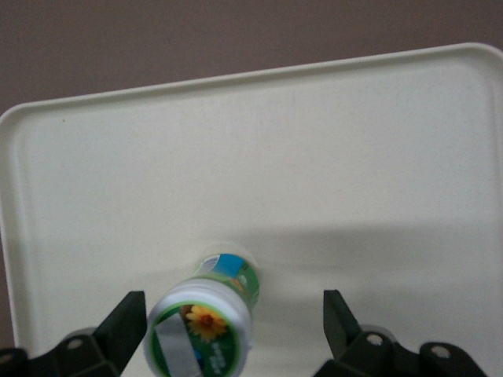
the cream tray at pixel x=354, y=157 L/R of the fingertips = right
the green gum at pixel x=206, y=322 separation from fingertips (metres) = 0.020
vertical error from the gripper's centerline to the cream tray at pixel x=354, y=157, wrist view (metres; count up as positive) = 0.067
